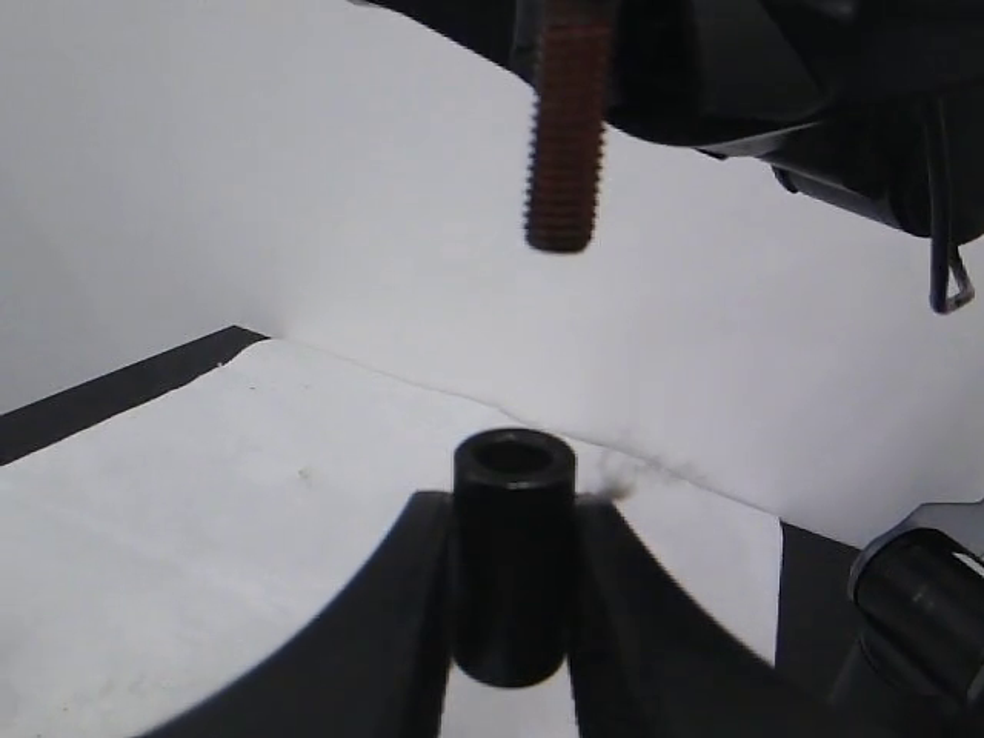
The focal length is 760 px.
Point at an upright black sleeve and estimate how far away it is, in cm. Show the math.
Pixel: (515, 571)
Endpoints: (514, 429), (517, 687)
Span in the image = sqrt((517 - 514)**2 + (687 - 429)**2) = 258 px
Physical span ~ 3.6 cm
Distance from the camera = focal length * physical span / span in the image = 760 * 3.6 / 258 = 10.6 cm
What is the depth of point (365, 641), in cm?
7.5
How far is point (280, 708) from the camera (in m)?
0.064
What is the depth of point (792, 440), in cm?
71.0
